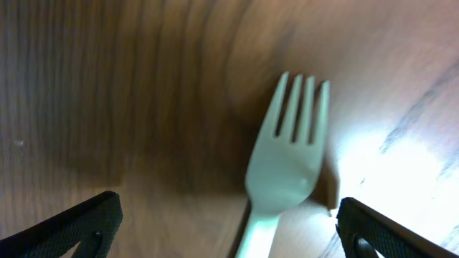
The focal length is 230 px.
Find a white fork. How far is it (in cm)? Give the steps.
Position in the image: (285, 161)
Opposite edges: (250, 160), (317, 178)
Size in the image = √((317 - 250)² + (178 - 160)²) = 69 px
Physical size ≈ 2.5 cm
Distance = focal length · physical size / size in the image = 230 · 2.5 / 69 = 8.3 cm
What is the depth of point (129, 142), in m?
0.100
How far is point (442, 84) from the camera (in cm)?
8.1
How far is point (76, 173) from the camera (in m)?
0.107
